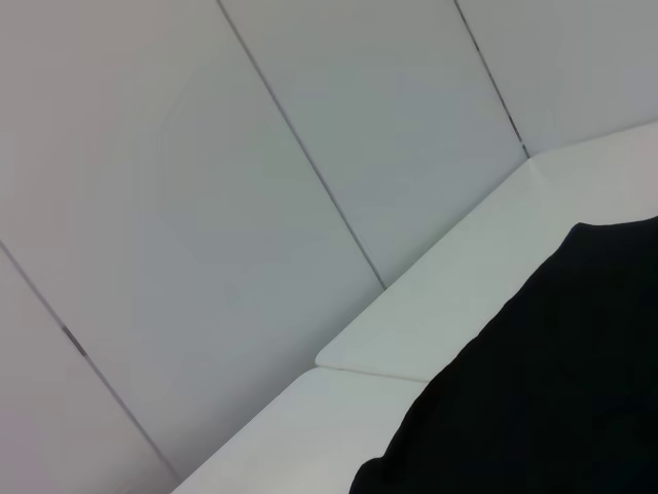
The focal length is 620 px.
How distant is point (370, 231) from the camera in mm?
980

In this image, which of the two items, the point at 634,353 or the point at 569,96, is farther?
the point at 569,96

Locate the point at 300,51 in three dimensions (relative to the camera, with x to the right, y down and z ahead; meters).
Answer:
(-0.050, -0.286, 0.910)

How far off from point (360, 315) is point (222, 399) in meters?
0.230

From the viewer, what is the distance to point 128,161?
802mm

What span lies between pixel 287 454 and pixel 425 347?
19.5 centimetres

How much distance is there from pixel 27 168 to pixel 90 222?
9.5 centimetres

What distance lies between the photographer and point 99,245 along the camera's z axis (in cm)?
79.0

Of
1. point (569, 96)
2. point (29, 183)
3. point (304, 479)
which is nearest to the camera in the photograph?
point (304, 479)

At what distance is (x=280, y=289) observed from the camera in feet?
2.986

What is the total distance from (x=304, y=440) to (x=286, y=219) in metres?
0.342

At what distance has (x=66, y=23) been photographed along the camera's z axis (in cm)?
76.0

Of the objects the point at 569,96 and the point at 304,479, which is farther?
the point at 569,96

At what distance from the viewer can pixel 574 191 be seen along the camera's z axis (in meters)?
0.895

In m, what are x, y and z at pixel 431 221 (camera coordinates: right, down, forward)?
(0.160, -0.045, 1.039)

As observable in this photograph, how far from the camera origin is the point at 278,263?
0.907 metres

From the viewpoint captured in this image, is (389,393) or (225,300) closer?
(389,393)

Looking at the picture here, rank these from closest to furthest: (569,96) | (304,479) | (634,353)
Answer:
(634,353) → (304,479) → (569,96)

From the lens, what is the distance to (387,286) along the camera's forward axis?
0.995 m

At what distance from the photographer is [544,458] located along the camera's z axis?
1.493 ft

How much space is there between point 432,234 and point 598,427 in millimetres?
608

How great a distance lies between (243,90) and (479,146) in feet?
1.438

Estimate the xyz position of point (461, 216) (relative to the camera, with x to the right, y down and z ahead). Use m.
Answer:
(0.216, -0.055, 1.069)
